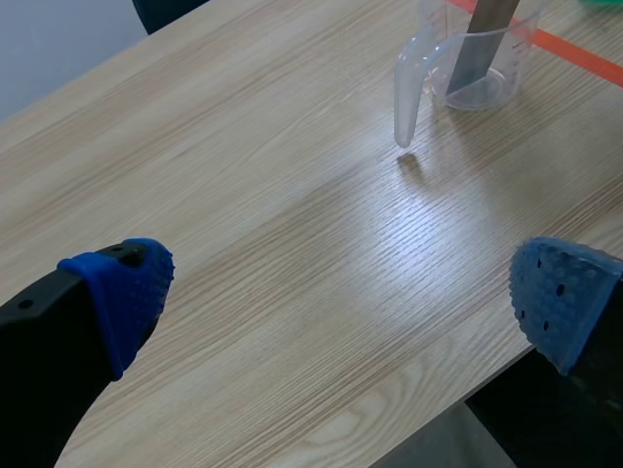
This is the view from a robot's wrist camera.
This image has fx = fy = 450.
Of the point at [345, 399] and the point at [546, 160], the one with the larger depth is the point at [546, 160].
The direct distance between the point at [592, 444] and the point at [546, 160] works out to 10.0 inches.
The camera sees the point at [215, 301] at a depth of 13.9 inches.
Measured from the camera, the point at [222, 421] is 11.9 inches away.
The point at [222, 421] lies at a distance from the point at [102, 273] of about 9.7 inches.
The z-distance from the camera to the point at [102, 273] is 3.5 inches.
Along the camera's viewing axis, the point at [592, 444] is 15.5 inches out.
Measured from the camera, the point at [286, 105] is 18.2 inches away.
